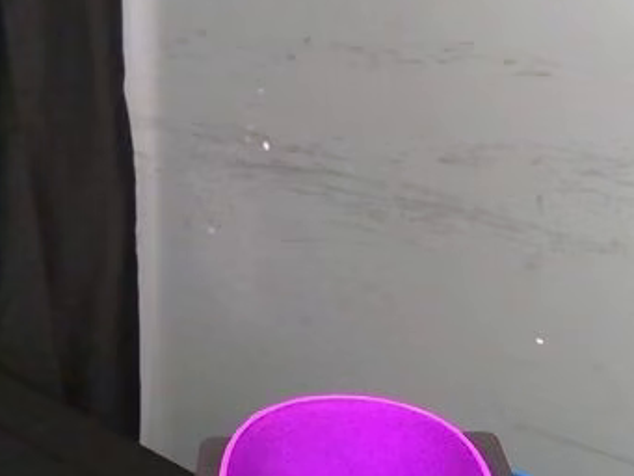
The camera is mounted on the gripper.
* **the spot at [300, 62] depth value (cm):** 75.0
* **sensor-to-spot at [341, 127] distance (cm):** 73.9
* **spatial distance the spot at [300, 62] to the spot at [588, 400] (cm):** 42.4
